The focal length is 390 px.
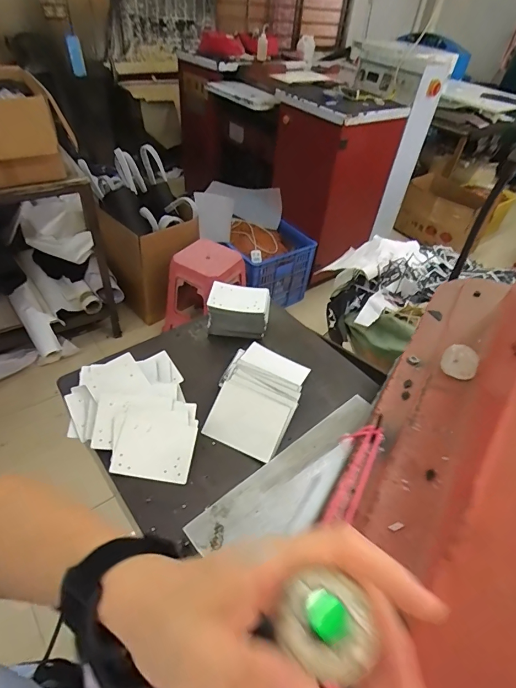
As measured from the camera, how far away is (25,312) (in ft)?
5.309

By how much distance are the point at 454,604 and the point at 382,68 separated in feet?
8.933

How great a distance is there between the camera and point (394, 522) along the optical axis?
1.171 ft

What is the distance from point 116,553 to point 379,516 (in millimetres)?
241

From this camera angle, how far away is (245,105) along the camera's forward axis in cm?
225.1

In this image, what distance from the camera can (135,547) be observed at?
232 mm

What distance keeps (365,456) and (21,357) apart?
5.845ft

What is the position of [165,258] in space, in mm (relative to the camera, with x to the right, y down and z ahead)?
(-476, -436, 1975)

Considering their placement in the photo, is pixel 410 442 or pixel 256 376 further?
pixel 256 376

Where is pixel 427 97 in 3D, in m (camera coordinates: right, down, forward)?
(0.889, -1.294, 2.023)

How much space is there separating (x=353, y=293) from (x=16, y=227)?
1.736 metres

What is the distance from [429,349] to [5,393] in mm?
1827

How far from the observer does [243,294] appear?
2.279ft

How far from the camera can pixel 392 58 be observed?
2.169 metres

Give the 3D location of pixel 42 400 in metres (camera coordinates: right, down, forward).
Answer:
(-0.994, 0.260, 1.778)

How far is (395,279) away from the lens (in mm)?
1236

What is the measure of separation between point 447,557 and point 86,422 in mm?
461

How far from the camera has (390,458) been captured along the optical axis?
405mm

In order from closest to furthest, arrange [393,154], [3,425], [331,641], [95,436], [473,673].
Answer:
[331,641] < [473,673] < [95,436] < [3,425] < [393,154]

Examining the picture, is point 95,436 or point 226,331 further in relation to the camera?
point 226,331

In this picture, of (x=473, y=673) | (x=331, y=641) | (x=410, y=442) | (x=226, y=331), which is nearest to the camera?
(x=331, y=641)

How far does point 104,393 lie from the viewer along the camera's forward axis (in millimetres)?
551
